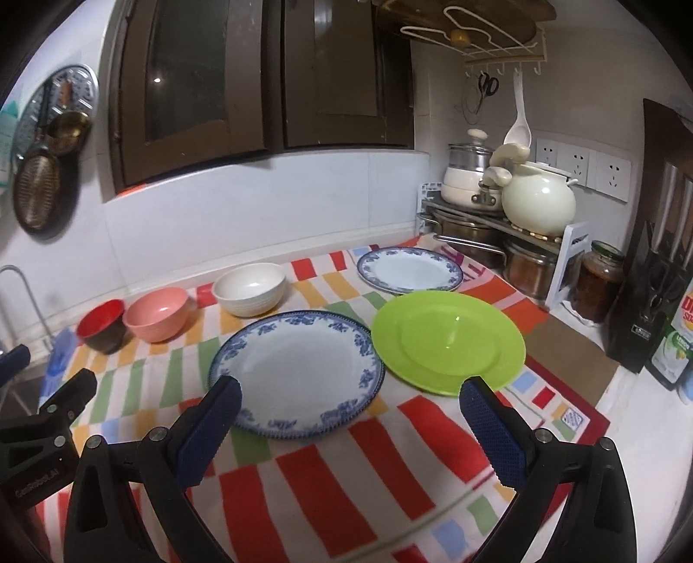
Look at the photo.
<question>Does the green plate near (x=451, y=342) lie farther from the camera than the striped cloth near (x=329, y=477)? (Y/N)</question>
<answer>Y.</answer>
<question>Does the pot rack near (x=525, y=236) lie farther from the camera than the point at (x=148, y=329)? (Y/N)</question>
<answer>Y.</answer>
<question>Does the point at (x=169, y=134) lie farther from the camera than the point at (x=359, y=231)? (Y/N)</question>
<answer>N.</answer>
<question>Does the point at (x=552, y=301) lie farther from the camera than the point at (x=163, y=432)? (Y/N)</question>
<answer>Y.</answer>
<question>Does the point at (x=253, y=186) lie farther from the camera than the point at (x=250, y=135)? (Y/N)</question>
<answer>Y.</answer>
<question>Give an estimate of the distance between the green plate near (x=451, y=342) and the pot rack near (x=525, y=236). Give it in mm. A rough figure will do.</question>
<answer>Around 243 mm.</answer>
